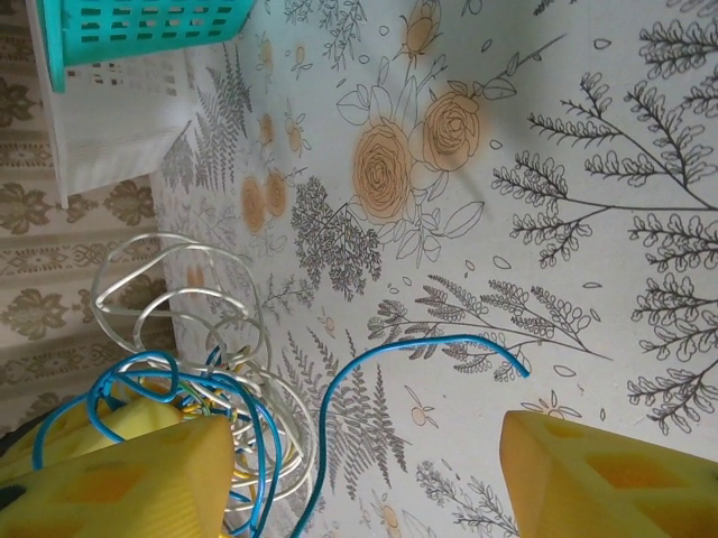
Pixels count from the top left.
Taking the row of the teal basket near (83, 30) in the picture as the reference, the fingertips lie below it.
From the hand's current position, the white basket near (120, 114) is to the left.
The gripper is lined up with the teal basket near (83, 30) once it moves 13 cm left and 9 cm up.
